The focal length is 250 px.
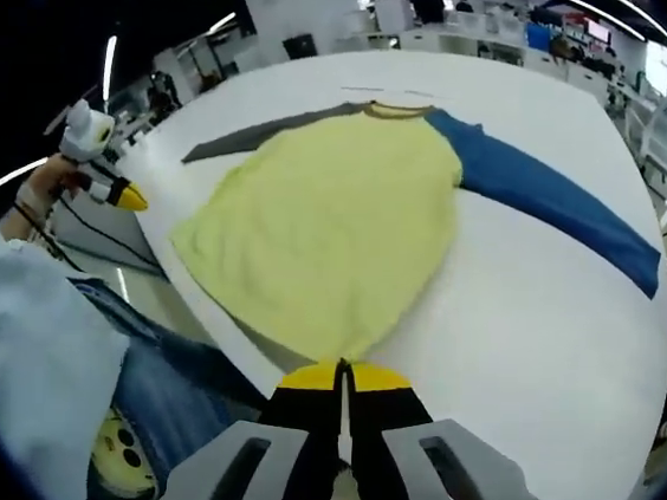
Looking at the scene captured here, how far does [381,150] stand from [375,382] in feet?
0.976

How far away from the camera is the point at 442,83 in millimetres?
468

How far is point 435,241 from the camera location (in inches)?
8.11

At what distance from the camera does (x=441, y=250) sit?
0.199 m

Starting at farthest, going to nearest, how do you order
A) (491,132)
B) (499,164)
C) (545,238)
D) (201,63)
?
(201,63) > (491,132) > (499,164) > (545,238)

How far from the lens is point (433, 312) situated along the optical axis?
0.174m

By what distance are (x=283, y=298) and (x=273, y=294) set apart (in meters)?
0.011

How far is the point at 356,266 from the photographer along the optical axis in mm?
209

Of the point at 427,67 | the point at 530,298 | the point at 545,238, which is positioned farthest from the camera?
the point at 427,67

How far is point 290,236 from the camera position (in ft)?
0.824

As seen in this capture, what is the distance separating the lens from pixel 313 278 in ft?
0.698

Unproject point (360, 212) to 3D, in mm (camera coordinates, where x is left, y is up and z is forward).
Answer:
(-26, 38, 248)

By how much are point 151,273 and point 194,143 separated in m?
0.473

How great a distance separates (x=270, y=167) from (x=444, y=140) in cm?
25.4

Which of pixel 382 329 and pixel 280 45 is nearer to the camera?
pixel 382 329

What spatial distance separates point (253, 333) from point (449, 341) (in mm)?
158

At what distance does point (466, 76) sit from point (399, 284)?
26.24 inches

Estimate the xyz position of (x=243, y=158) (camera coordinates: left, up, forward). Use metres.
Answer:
(0.165, 0.165, 0.414)

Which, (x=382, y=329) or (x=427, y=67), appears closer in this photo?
(x=382, y=329)

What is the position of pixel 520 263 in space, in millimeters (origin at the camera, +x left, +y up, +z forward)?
(-163, -11, 174)

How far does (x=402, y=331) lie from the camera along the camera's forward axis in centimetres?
17.2

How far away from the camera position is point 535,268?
167 mm

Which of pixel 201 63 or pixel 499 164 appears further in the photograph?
pixel 201 63
